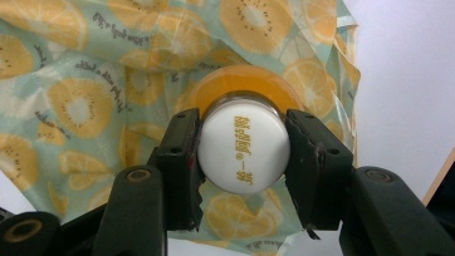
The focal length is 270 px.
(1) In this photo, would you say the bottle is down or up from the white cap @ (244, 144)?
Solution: up
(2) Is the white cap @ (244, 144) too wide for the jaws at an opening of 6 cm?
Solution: no
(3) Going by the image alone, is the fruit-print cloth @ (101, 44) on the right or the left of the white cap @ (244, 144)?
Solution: left
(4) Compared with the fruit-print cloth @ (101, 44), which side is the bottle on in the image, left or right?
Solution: right
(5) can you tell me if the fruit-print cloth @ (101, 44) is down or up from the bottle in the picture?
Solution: up
